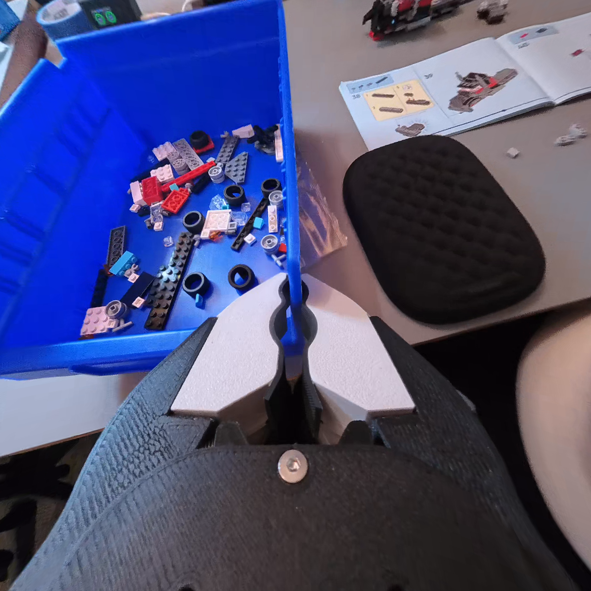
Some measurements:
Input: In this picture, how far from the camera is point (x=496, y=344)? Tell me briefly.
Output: Estimated at 23 centimeters.
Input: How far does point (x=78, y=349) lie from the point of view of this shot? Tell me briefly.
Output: Somewhere near 14 centimeters.
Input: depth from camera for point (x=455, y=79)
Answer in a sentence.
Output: It's 29 centimeters away.
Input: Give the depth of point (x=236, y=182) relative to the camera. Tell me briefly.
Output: Around 27 centimeters.
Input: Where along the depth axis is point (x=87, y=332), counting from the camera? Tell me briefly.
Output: About 21 centimeters from the camera.
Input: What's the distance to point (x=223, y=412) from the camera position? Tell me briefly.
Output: Somewhere near 6 centimeters.
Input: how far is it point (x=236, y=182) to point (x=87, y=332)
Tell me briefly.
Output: About 20 centimeters.
